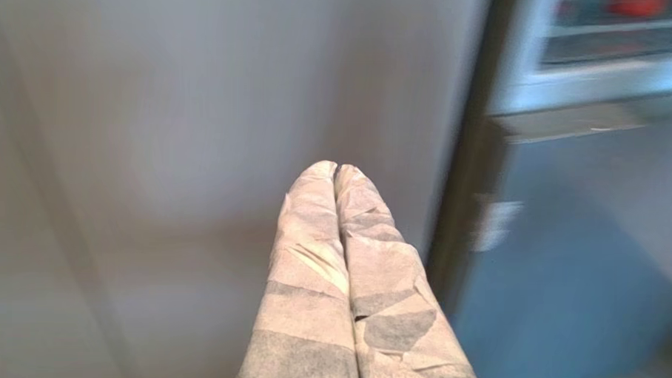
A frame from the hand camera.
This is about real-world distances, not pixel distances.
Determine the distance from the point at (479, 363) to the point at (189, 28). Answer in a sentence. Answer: My estimate is 32.9 inches.
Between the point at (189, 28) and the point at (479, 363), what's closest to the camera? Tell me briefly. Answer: The point at (189, 28), it seems.
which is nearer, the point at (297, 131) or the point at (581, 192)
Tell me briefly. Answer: Should be the point at (297, 131).
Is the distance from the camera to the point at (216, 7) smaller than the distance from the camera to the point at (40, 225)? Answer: Yes.
